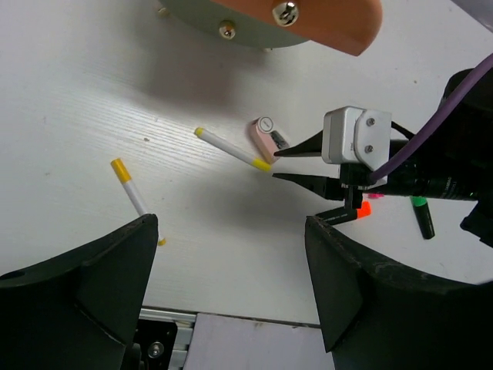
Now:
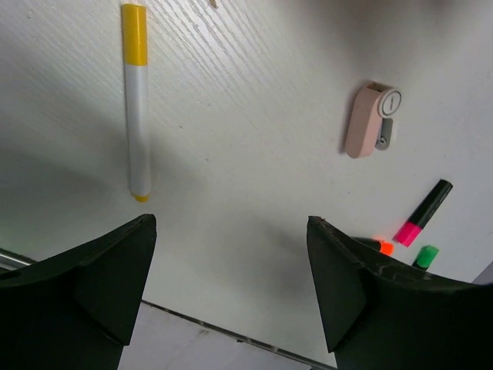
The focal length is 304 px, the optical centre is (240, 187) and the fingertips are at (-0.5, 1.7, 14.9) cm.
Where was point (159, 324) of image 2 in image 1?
[220, 327]
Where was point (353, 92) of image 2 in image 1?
[247, 132]
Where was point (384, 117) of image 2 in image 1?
[269, 132]
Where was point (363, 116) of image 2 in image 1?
[258, 139]
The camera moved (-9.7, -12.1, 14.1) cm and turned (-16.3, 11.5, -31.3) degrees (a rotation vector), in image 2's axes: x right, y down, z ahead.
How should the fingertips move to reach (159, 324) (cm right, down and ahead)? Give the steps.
Match in image 1: (220, 327)
Lens distortion: small
Without the rotation = (220, 327) rotated by (16.3, -11.5, 31.3) degrees = (117, 195)
Disparity in y = 195 - 324 = -129 px
Pixels from centre = 195 - 187 = 8 px
Depth = (focal length × move down - pixels from centre × move ahead) / disparity = (304 × (-12.1) - 8 × 14.1) / (-129) = (-3678.4 - 112.8) / (-129) = -3791.2 / (-129) = 29.4 cm
Right of the camera ≈ -8.0 cm
Down from the camera ≈ 13.4 cm
From the fingertips = (right, down, depth) - fingertips = (-8.0, 13.4, 29.4) - (-0.5, 1.7, 14.9) = (-7.5, 11.7, 14.5) cm
If I closed now, would that point be between the fingertips? no
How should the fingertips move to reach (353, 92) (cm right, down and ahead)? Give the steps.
Match in image 1: (247, 132)
Lens distortion: small
Without the rotation = (247, 132) rotated by (16.3, -11.5, 31.3) degrees = (241, 35)
Disparity in x = 241 - 353 = -112 px
Pixels from centre = 241 - 240 = 1 px
Depth = (focal length × move right - pixels from centre × move ahead) / disparity = (304 × (-9.7) - 1 × 14.1) / (-112) = (-2948.8 - 14.1) / (-112) = -2962.9 / (-112) = 26.5 cm
Right of the camera = (x - centre x) × depth / focal length = (353 - 240) × 26.5 / 304 = 9.9 cm
Down from the camera = (y - centre y) × depth / focal length = (92 - 187) × 26.5 / 304 = -8.3 cm
From the fingertips = (right, down, depth) - fingertips = (9.9, -8.3, 26.5) - (-0.5, 1.7, 14.9) = (10.4, -10.0, 11.6) cm
If I closed now, would that point be between the fingertips? no
